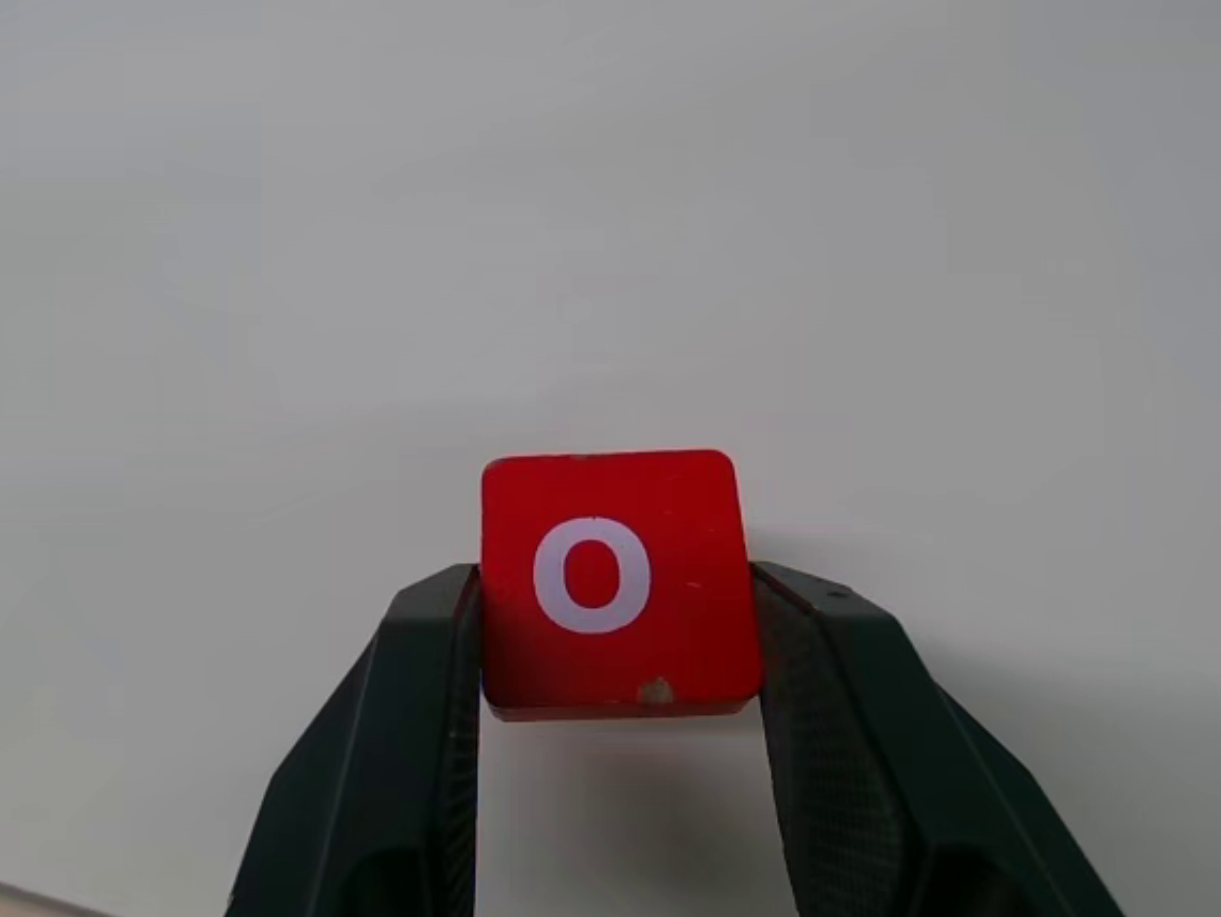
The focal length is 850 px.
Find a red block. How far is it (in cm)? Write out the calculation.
Location: (617, 594)
Edge pixels: (482, 588), (750, 581)
Span in the image = √((750 - 482)² + (588 - 581)²) = 268 px
True span ≈ 3.0 cm
Depth = focal length × true span / span in the image = 850 × 3.0 / 268 = 9.5 cm
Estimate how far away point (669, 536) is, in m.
0.10
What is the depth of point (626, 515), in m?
0.10
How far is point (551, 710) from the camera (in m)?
0.10
